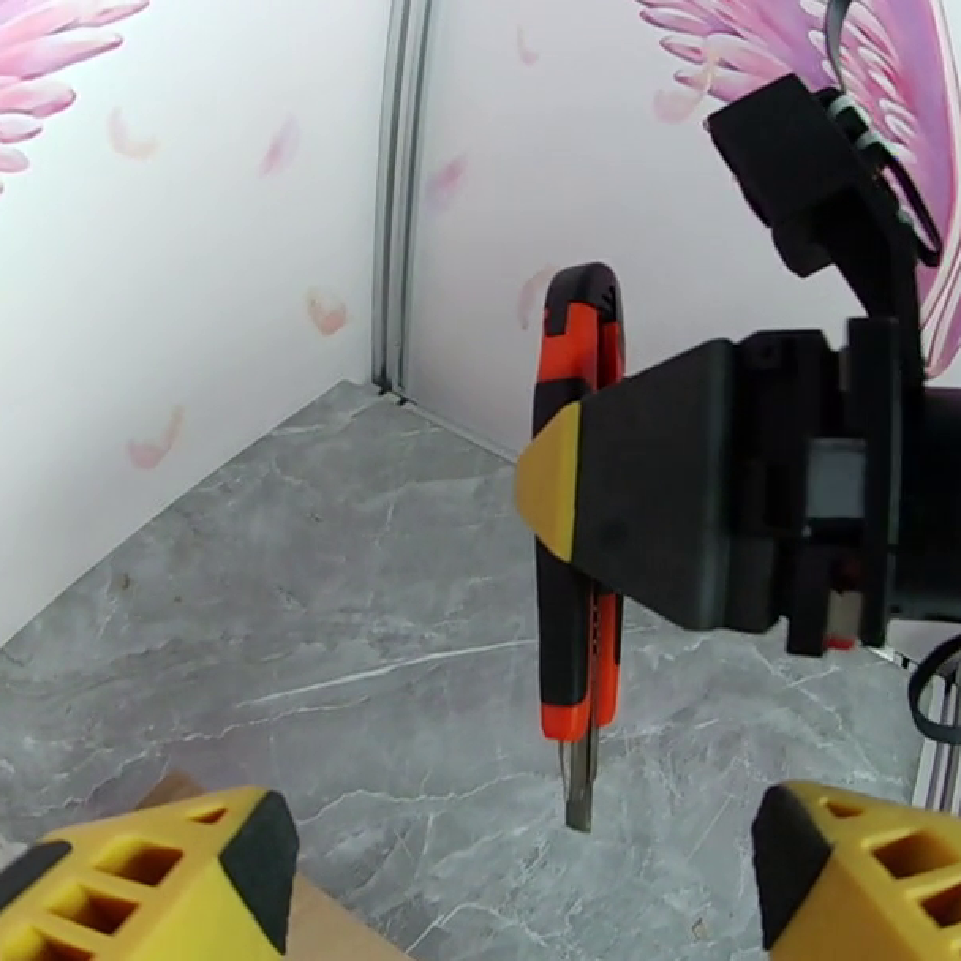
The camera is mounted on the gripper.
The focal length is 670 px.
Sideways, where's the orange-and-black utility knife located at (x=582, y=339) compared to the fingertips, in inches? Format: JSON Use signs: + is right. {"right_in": 0.5}
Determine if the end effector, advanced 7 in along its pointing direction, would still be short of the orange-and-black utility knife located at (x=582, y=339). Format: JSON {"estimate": false}
